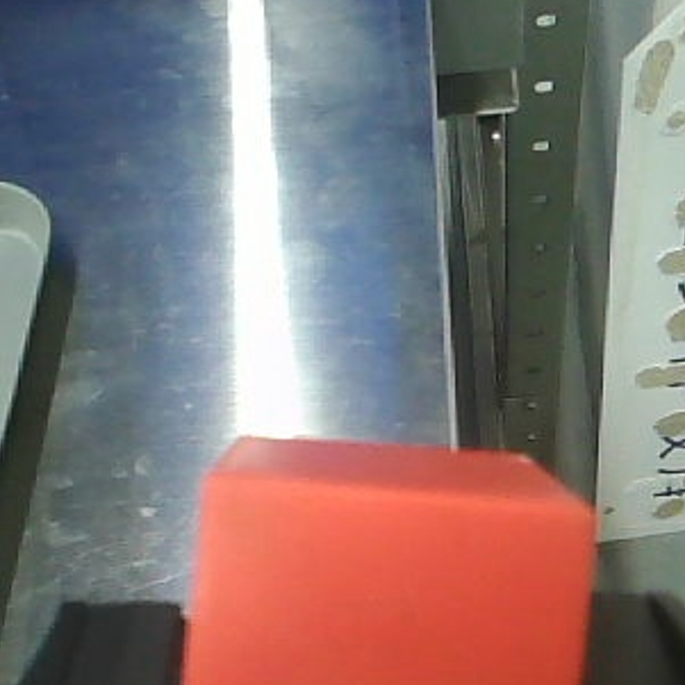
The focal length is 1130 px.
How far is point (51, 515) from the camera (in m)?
0.34
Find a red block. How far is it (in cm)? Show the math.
Pixel: (388, 640)
Endpoints: (188, 644), (578, 679)
Size in pixels = √((578 − 188)² + (679 − 644)²) = 392 px
True size ≈ 3.2 cm
Distance from the camera = focal length × true size ÷ size in pixels = 1130 × 3.2 ÷ 392 = 9.2 cm
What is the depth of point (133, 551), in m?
0.33
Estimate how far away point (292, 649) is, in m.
0.09
